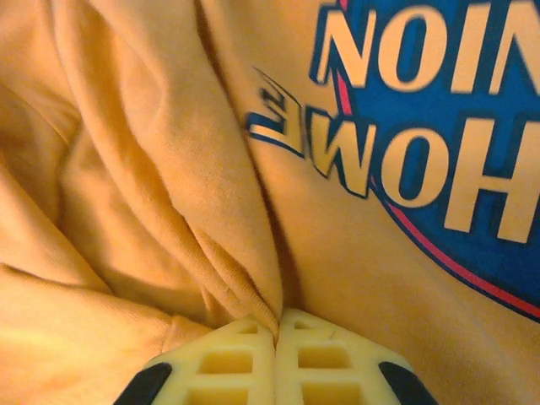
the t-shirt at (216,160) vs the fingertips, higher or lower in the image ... higher
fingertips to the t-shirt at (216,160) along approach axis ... 1.2 centimeters
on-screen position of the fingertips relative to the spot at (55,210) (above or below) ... below
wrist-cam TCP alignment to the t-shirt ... left by 1.5 centimeters; up by 4.6 centimeters
